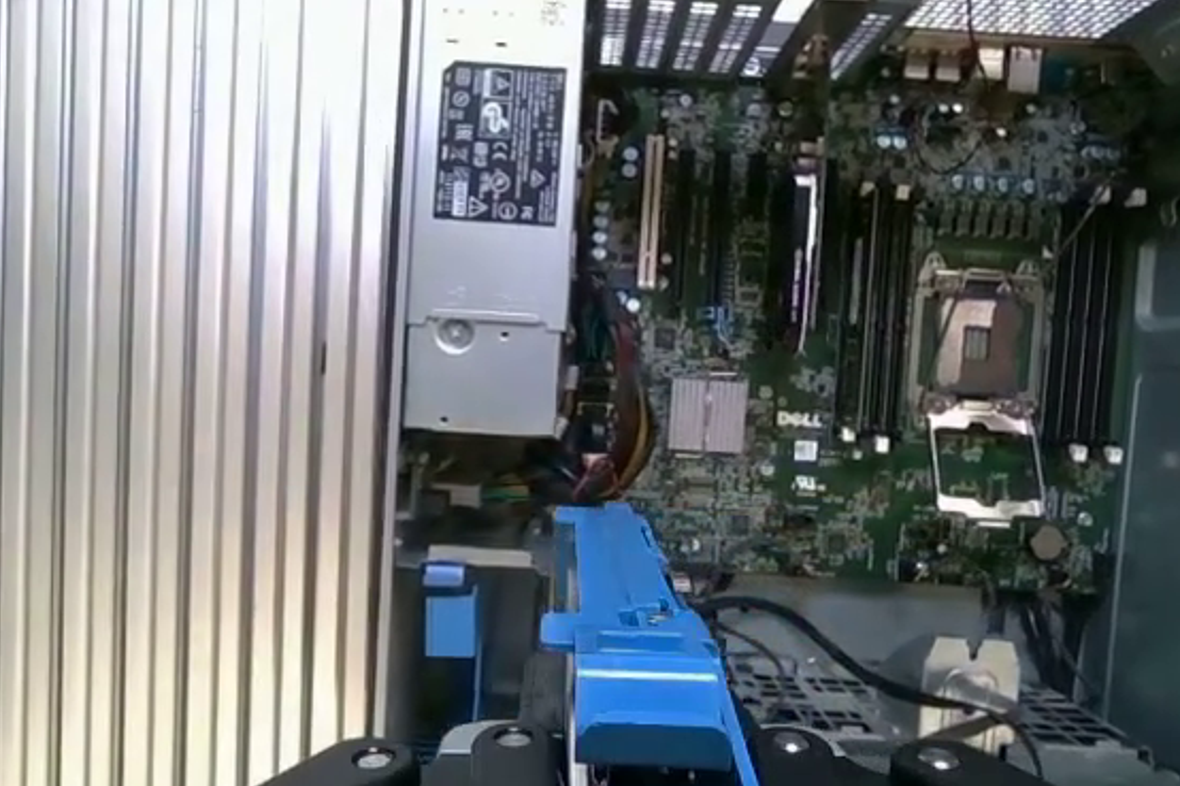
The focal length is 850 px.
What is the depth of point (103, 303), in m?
0.526
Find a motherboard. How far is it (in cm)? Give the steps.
Position in the image: (880, 267)
Endpoints: (840, 573), (867, 84)
Size in pixels = sqrt((867 - 840)**2 + (573 - 84)**2) = 490 px
Physical size ~ 28.8 cm
Depth = focal length * physical size / size in pixels = 850 * 28.8 / 490 = 50.0 cm
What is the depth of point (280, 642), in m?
0.537
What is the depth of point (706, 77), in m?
0.490
